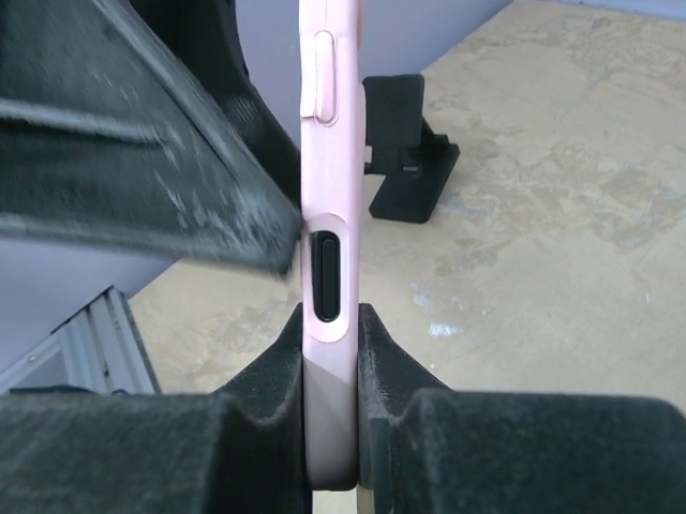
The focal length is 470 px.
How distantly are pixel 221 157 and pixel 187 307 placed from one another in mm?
489

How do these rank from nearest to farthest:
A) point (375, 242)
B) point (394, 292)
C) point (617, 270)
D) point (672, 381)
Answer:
point (672, 381)
point (617, 270)
point (394, 292)
point (375, 242)

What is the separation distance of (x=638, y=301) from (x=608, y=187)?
0.123 metres

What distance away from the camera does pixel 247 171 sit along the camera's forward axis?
0.292 feet

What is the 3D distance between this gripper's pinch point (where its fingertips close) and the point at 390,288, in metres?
0.306

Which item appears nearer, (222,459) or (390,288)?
(222,459)

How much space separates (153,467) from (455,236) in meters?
0.449

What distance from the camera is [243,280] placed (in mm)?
536

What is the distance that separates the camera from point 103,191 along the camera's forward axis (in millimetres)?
92

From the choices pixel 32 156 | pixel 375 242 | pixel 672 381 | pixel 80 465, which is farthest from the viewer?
pixel 375 242

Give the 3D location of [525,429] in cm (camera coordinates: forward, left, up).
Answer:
(3.3, -1.3, -1.2)

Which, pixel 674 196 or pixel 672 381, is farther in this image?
pixel 674 196

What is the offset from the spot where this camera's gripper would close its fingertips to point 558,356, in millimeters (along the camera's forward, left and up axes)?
(205, -168, -58)

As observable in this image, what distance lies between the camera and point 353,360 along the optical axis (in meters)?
0.097

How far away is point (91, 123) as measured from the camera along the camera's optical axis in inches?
3.59

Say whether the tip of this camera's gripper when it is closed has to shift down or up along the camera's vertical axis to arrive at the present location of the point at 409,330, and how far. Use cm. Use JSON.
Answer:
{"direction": "down", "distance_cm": 4.8}

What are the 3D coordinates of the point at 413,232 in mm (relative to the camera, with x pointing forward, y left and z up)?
(484, -73, 25)

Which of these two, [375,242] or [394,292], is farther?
[375,242]

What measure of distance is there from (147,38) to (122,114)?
15mm

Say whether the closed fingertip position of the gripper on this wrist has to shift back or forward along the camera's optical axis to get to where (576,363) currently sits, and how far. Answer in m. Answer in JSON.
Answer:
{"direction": "forward", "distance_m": 0.197}

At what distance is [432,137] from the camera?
0.522m

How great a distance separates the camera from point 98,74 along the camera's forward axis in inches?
3.55

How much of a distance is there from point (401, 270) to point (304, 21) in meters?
0.377

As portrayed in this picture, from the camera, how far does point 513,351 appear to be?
14.54 inches

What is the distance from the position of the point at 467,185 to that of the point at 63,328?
533mm

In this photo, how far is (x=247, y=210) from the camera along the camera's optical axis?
3.52 inches

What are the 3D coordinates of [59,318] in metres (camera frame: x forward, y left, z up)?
(0.597, 0.368, -0.080)
